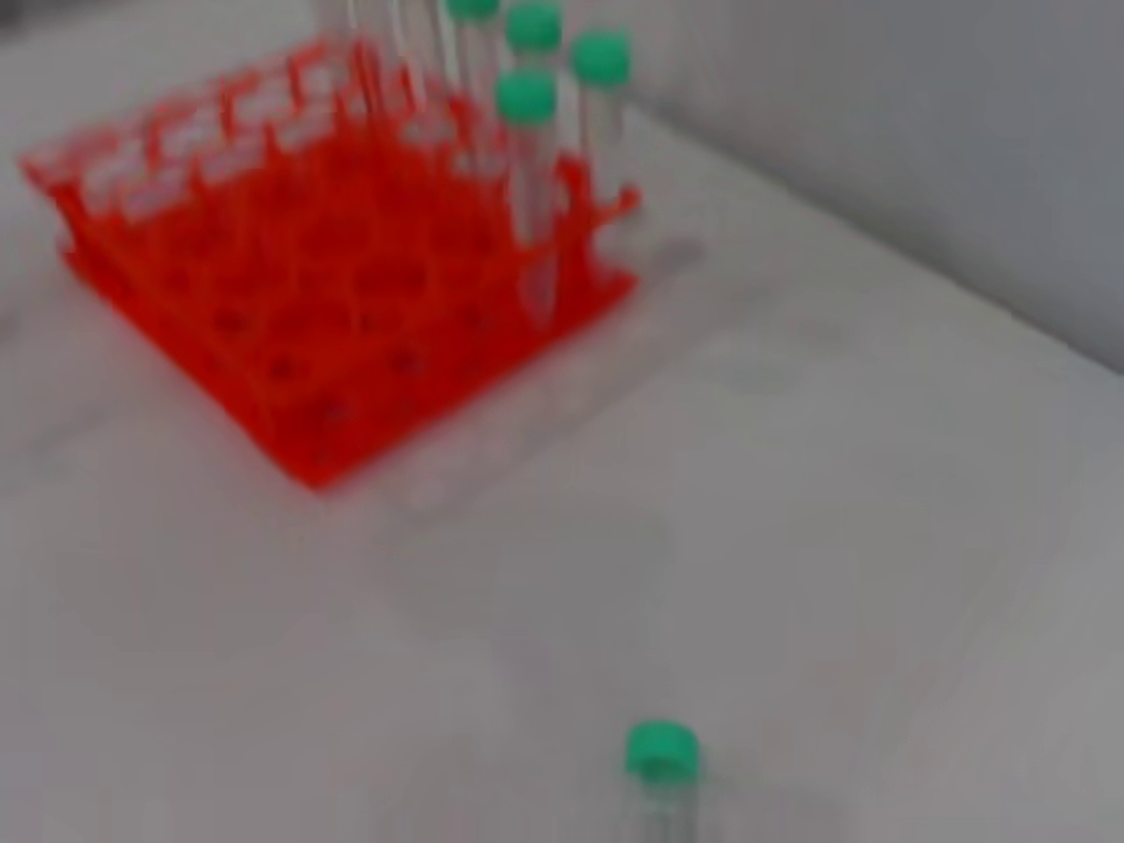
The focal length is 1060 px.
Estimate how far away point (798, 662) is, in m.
0.351
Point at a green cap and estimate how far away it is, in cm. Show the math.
Location: (661, 754)
Endpoints: (626, 753), (699, 753)
Size in pixels = 699 - 626 = 73 px
Real size: about 2.2 cm
Depth = focal length * real size / size in pixels = 1060 * 2.2 / 73 = 31.9 cm
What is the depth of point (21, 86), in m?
0.593
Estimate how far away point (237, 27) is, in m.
0.623
